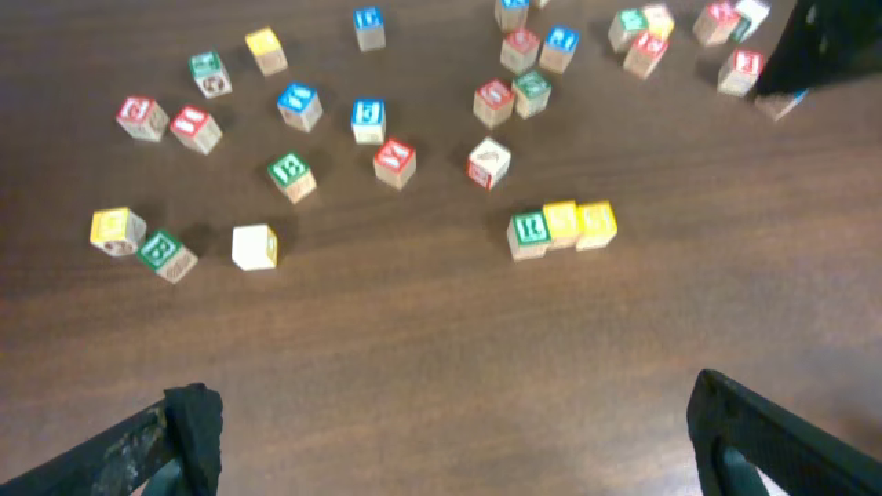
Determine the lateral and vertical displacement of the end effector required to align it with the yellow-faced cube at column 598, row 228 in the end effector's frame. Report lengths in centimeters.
right 13.9 centimeters, then down 8.6 centimeters
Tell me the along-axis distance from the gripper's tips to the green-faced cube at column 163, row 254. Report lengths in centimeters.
26.9 centimeters
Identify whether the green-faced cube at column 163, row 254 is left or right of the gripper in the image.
left
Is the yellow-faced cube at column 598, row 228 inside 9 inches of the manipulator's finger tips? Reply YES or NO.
NO
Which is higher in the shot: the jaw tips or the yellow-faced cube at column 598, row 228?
the yellow-faced cube at column 598, row 228
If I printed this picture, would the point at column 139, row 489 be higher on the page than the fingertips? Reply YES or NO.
NO
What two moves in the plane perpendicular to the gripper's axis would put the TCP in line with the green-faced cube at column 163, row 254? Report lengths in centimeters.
left 23.9 centimeters, then down 10.0 centimeters
